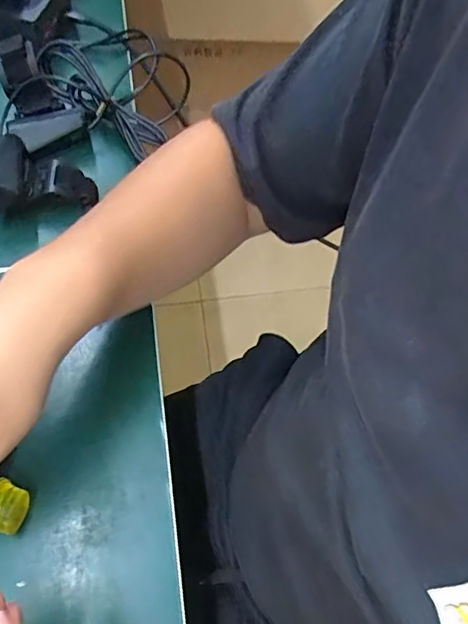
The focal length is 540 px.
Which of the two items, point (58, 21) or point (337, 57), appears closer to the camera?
point (337, 57)

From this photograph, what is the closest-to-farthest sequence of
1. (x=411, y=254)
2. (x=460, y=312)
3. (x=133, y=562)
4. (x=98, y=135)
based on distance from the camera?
(x=460, y=312), (x=411, y=254), (x=133, y=562), (x=98, y=135)

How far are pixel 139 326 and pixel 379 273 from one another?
0.589 feet

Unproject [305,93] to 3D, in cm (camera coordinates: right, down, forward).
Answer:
(3.5, -12.3, 35.1)

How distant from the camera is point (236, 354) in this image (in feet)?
4.262

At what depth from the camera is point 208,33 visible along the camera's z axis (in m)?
1.155

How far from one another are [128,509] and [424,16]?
312 mm

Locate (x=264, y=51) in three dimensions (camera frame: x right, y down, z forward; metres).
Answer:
(0.051, -0.644, 1.527)

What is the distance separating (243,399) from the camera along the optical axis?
1.718 ft

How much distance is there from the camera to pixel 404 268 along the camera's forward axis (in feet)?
0.985

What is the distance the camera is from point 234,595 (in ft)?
1.381

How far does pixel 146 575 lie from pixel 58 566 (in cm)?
5.9

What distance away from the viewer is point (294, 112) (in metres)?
0.356

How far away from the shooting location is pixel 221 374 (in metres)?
0.599

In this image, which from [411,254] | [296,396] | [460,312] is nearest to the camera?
[460,312]

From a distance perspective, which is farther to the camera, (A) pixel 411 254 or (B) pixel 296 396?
(B) pixel 296 396

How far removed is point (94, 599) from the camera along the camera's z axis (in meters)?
0.317

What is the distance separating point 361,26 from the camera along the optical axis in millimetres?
326

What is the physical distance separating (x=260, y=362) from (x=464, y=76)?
0.318 metres

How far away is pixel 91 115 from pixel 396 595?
1.478 ft

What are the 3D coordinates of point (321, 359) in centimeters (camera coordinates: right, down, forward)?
(5.5, 3.7, 38.6)

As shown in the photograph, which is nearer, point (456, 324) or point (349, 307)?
point (456, 324)

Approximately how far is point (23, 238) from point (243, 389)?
0.821 feet
